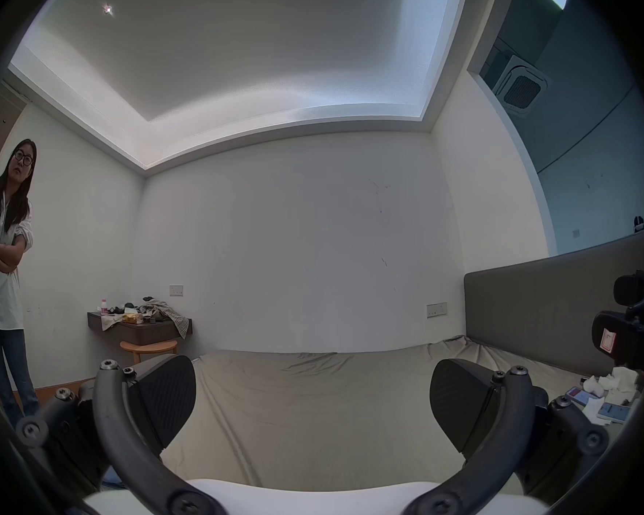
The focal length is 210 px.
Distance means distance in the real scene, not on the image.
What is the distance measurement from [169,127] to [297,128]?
147.8 cm

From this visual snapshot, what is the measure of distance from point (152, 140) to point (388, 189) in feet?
8.753

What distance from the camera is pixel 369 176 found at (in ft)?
5.296

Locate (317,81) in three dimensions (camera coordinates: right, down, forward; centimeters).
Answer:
(-2.6, -157.9, 141.8)

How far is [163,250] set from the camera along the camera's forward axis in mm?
1650

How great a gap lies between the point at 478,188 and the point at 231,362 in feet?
6.823

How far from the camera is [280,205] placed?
5.332 ft

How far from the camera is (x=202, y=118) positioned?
160.6cm

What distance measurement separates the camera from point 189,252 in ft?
5.331

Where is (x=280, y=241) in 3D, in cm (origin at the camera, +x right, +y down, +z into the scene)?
(-32.2, -12.4, 157.7)

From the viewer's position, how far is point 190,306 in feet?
5.085

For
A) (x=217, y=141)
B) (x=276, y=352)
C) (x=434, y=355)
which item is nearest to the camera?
(x=434, y=355)

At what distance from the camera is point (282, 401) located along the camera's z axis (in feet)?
2.419

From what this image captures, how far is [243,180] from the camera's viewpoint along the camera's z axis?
1.691m

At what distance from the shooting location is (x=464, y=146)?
1198mm

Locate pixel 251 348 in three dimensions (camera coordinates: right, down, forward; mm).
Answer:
(-545, 715, 1470)

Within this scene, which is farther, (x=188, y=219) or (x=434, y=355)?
(x=188, y=219)

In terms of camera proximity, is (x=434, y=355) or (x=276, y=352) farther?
(x=276, y=352)

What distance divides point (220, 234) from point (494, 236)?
2.069 metres

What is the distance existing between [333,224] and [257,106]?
4.677ft

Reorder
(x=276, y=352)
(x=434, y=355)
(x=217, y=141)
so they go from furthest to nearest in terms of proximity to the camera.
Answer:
(x=217, y=141), (x=276, y=352), (x=434, y=355)

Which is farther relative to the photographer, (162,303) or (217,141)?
(217,141)

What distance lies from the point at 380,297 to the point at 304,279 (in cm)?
57.6
